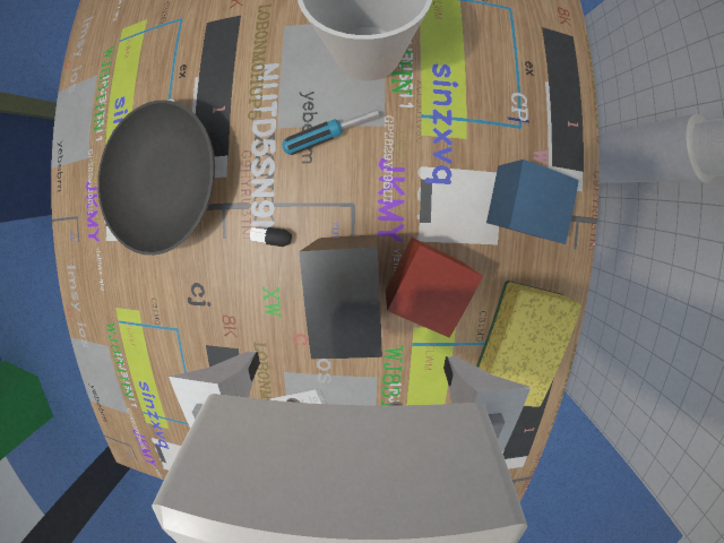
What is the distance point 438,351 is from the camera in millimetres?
307

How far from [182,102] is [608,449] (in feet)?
7.258

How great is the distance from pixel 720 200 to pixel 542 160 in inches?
13.03

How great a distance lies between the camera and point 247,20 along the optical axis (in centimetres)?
24.3

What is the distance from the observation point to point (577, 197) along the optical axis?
10.58 inches

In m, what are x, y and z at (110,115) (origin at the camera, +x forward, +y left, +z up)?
(0.265, 0.289, 0.178)

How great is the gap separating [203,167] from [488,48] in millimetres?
293

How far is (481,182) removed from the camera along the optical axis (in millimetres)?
271

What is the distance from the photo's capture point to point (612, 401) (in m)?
0.478

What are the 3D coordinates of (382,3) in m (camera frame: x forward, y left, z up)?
(0.202, -0.017, 0.217)

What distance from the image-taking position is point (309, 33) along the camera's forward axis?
0.807 ft

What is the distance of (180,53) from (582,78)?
1.373ft

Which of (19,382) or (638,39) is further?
(19,382)

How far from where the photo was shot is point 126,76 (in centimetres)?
25.5

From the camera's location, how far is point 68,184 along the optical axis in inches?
11.14

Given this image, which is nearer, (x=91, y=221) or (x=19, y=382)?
(x=91, y=221)

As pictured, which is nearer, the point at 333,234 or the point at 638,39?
the point at 333,234
